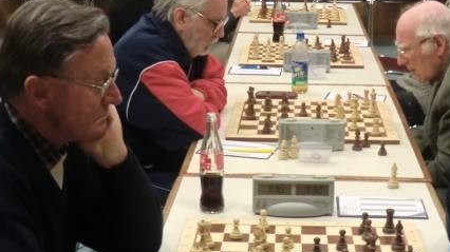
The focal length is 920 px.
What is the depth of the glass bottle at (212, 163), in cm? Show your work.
Endpoints: (211, 112), (211, 213)
Actual span ≈ 24.6 cm
Apparent span = 213 - 112 = 101 px
Depth = focal length · actual span / apparent span = 920 · 24.6 / 101 = 224.1 cm
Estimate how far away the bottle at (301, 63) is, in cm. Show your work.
Endpoints: (300, 32), (300, 93)
Actual span ≈ 23.6 cm
Apparent span = 93 - 32 = 61 px
Depth = focal length · actual span / apparent span = 920 · 23.6 / 61 = 355.9 cm
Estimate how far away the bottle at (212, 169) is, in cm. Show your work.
Endpoints: (211, 112), (211, 213)
Actual span ≈ 24.5 cm
Apparent span = 213 - 112 = 101 px
Depth = focal length · actual span / apparent span = 920 · 24.5 / 101 = 223.2 cm
